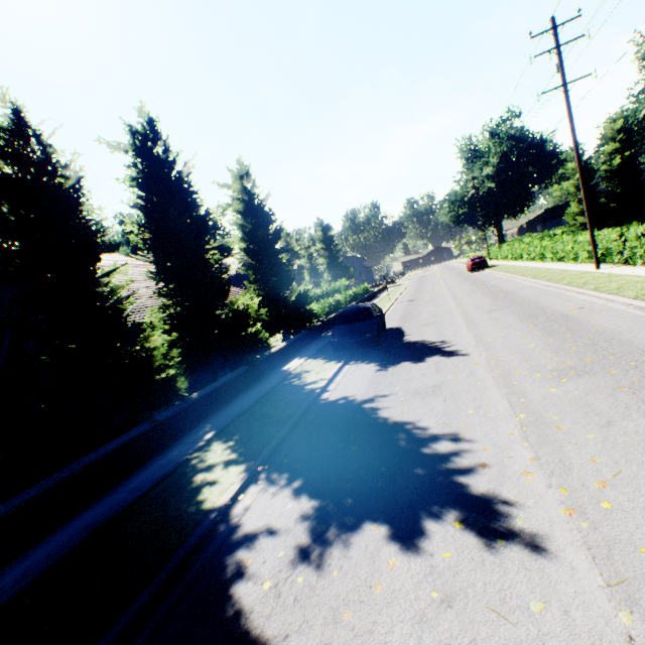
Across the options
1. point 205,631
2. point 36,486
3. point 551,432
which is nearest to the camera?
point 205,631

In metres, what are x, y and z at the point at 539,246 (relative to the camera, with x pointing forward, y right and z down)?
(26.05, 17.54, -6.15)

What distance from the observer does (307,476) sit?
527 cm

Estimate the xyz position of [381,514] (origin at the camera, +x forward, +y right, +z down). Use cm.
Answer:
(398, 73, 237)

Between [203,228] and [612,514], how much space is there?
42.5 feet

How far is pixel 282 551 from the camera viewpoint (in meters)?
3.83

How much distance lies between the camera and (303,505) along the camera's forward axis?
15.0ft

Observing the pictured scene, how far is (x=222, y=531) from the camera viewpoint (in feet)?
14.8

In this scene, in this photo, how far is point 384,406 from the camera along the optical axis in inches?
280

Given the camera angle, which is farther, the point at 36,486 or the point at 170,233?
the point at 170,233

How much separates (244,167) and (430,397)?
16.4 m

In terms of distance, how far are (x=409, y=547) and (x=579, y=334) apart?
25.4ft

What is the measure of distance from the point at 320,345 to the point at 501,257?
113 ft

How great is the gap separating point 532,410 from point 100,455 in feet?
27.2

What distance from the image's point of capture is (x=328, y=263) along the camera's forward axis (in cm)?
6341

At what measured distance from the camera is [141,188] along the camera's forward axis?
1167cm

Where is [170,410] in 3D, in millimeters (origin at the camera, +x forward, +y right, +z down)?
(8594, -4042, 2350)

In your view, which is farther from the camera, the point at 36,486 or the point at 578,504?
the point at 36,486

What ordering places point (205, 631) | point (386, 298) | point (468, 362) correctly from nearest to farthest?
1. point (205, 631)
2. point (468, 362)
3. point (386, 298)

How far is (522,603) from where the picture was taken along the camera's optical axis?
2.61 m

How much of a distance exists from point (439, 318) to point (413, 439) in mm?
10741

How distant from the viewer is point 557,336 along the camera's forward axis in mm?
8531

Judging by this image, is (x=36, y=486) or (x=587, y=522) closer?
(x=587, y=522)
